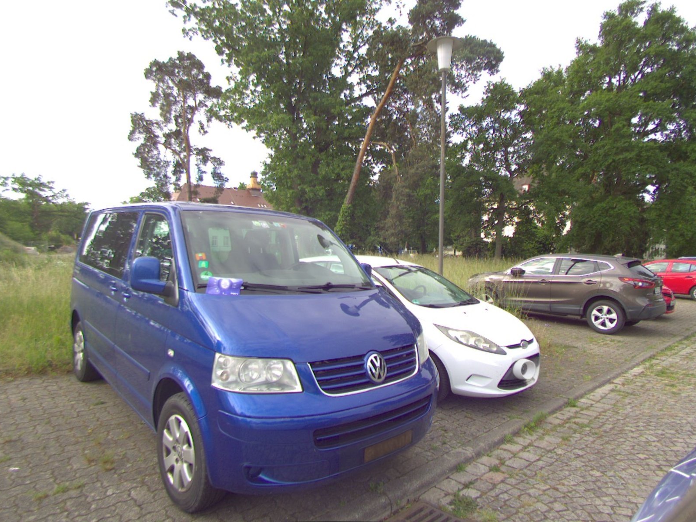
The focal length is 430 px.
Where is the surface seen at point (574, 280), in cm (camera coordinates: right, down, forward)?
(486, 41, 941)

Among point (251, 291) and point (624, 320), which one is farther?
point (624, 320)

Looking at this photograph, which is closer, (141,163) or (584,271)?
(584,271)

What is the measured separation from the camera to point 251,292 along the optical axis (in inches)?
108

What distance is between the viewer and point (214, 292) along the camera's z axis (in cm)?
268

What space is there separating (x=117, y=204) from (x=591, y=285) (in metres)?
8.93

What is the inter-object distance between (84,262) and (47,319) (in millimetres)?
1895

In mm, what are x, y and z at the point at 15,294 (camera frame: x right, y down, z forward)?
(-5079, 485, 6461)

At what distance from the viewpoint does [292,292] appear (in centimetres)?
297

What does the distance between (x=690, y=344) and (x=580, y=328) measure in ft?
6.03

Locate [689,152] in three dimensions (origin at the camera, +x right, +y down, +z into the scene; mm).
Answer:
(35309, -10878, 45534)

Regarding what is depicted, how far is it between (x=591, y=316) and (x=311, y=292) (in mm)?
8199

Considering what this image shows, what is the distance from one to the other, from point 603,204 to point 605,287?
39.6 m

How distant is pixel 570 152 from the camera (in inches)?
1874

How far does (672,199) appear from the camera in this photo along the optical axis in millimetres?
40603

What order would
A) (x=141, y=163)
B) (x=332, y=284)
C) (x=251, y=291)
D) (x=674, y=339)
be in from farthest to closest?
(x=141, y=163)
(x=674, y=339)
(x=332, y=284)
(x=251, y=291)

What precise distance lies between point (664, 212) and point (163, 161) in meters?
49.6

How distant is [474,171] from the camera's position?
38619mm

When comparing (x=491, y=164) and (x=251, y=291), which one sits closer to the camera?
(x=251, y=291)

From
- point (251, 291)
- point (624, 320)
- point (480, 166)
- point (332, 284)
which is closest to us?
point (251, 291)

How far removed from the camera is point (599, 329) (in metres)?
9.16

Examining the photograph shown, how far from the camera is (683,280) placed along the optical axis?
54.0ft

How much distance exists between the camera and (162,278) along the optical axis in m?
2.87
